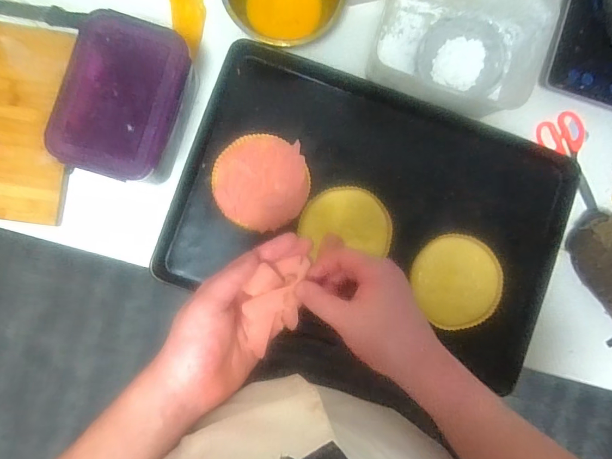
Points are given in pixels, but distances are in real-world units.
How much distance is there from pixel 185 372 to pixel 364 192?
0.394m

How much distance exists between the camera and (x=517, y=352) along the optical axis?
633 millimetres

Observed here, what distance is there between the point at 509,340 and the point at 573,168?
300mm

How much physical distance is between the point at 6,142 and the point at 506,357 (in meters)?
0.870

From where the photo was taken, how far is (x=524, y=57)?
0.578 metres

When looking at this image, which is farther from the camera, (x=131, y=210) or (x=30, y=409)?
(x=30, y=409)

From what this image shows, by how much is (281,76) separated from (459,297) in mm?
465

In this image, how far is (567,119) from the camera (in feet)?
2.172

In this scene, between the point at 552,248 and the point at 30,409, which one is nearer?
the point at 552,248

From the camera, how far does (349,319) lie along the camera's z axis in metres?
0.351

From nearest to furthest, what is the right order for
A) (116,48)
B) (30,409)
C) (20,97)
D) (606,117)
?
(116,48) < (20,97) < (606,117) < (30,409)

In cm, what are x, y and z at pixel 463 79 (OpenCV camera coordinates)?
(25.6, -24.5, 63.1)

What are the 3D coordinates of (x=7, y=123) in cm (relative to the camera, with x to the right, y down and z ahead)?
(-46.4, -16.5, 60.4)

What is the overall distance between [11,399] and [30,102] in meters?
1.280

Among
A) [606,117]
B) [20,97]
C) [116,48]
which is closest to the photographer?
[116,48]

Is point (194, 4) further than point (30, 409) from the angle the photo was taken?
No

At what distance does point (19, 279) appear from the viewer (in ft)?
4.781

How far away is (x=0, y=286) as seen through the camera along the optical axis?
145.9 centimetres

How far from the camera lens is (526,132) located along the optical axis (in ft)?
2.688

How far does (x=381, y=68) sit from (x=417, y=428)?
0.465m

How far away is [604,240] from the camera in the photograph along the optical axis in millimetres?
624

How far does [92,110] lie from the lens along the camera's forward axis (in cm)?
50.4

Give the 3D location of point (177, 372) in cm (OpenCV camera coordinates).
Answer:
(-10.3, 11.4, 31.0)
